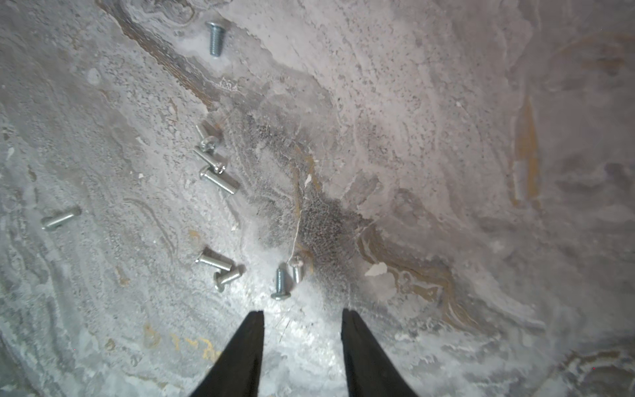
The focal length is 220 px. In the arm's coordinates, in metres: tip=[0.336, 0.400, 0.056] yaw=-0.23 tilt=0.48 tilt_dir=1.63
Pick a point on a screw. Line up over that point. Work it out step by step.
Screw: at (217, 29)
Going straight down, the gripper lands at: (315, 286)
Offset right in the image ≈ -0.059 m
Offset up in the image ≈ 0.142 m
Image right, in the arm's axes = (cos(yaw), sin(yaw)) = (cos(-0.23), sin(-0.23)) = (0.974, -0.228)
Image up, in the arm's axes = (-sin(yaw), cos(yaw)) = (0.228, 0.974)
Move = offset right · image right + offset up · image up = -0.059 · (0.974, -0.228) + 0.142 · (0.228, 0.974) = (-0.025, 0.152) m
Target = tip + move = (0.336, 0.400) + (-0.025, 0.152) = (0.311, 0.552) m
Length of the move = √((-0.025)² + 0.152²) = 0.154 m
Already lined up (within 0.02 m)? 0.154 ≥ 0.02, so no
